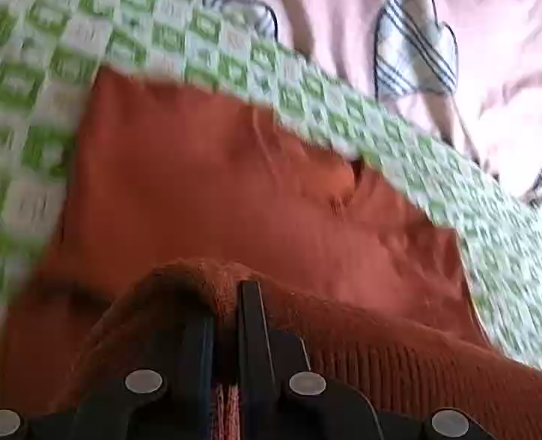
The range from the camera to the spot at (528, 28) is 71.4 cm.
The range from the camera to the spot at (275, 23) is 57.6 cm.
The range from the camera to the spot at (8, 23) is 31.3 cm.
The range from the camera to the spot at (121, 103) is 34.7 cm.
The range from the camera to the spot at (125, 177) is 31.3 cm.
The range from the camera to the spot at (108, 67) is 35.7 cm.
